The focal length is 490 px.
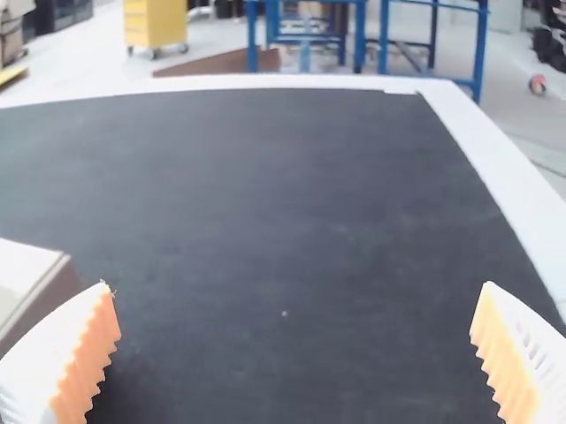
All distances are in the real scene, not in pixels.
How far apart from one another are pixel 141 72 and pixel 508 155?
14.921 ft

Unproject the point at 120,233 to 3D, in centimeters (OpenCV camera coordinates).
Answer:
(-17.8, 1.2, 48.7)

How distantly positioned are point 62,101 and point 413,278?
883 mm

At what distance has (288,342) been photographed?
14.13 inches

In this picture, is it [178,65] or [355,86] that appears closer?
[355,86]

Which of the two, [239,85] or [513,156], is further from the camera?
[239,85]

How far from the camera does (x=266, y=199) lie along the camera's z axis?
549 mm

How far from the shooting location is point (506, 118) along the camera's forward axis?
11.573ft

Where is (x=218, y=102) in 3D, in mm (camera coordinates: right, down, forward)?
(-131, -224, 875)

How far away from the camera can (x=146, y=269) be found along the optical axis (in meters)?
0.435

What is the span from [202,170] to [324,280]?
0.266m

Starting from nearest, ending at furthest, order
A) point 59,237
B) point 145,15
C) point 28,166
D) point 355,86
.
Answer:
point 59,237
point 28,166
point 355,86
point 145,15

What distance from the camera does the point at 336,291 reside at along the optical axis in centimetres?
41.0

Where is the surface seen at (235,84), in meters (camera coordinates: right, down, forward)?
(-0.114, -0.292, 0.990)

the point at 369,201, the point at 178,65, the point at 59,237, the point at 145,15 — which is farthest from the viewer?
the point at 145,15

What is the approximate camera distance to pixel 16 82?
4.929 m

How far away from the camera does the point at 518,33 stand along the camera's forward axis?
7281 millimetres

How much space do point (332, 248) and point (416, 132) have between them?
36.3cm

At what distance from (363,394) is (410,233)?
0.217 meters

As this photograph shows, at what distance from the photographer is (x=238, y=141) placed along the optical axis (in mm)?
702

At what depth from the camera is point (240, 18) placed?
7161mm

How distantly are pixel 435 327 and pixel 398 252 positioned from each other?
0.353 ft

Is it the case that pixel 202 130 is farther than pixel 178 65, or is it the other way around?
pixel 178 65
